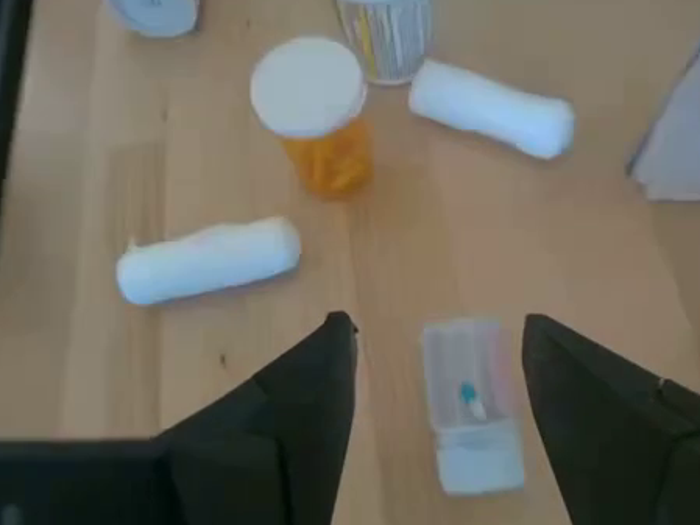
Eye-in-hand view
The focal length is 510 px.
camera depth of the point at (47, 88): 0.318 metres
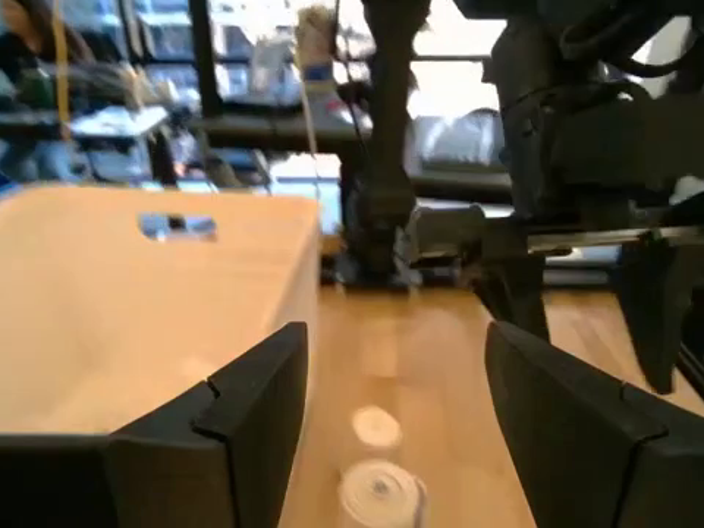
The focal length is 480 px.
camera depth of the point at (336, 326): 0.628 metres
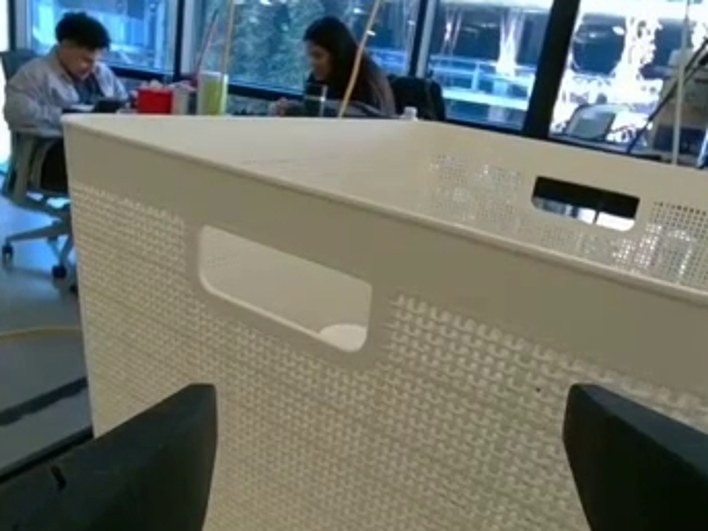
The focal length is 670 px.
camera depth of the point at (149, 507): 0.075 metres
